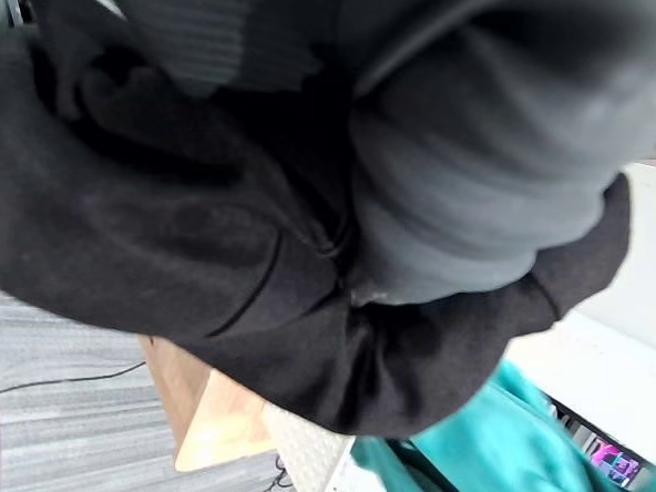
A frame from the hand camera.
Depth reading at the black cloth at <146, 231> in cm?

approx. 7.3 centimeters

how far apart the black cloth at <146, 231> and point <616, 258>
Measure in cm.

approx. 13.5 centimeters

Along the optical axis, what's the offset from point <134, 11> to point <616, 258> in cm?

approx. 2.9 centimeters

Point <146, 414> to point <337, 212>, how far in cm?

approx. 138.9 centimeters

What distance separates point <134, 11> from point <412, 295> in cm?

approx. 8.9 centimeters

